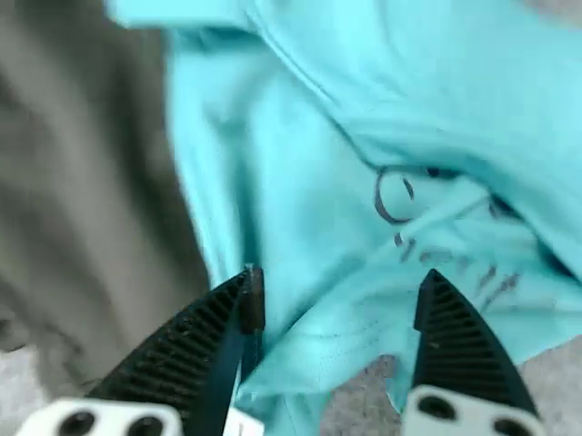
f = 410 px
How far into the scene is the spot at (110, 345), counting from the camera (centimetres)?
That's 17.7cm.

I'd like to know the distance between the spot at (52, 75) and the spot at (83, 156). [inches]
Around 1.3in, point to point.

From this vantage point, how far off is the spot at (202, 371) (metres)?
Looks like 0.088m.

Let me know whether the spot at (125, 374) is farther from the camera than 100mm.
no

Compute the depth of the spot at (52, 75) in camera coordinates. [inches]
Its depth is about 6.2in.

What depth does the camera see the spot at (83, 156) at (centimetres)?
The depth is 16.2cm.

